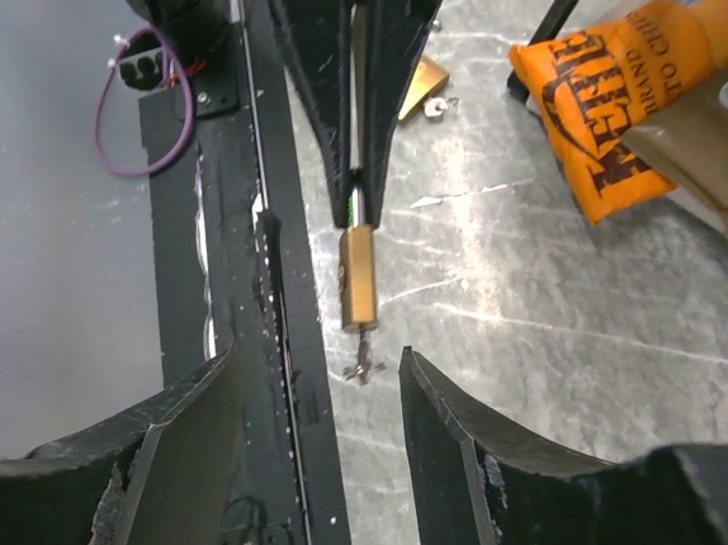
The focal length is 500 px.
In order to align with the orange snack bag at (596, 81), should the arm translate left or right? Looks like right.
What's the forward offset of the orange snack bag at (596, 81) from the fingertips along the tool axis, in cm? Something like 30.6 cm.
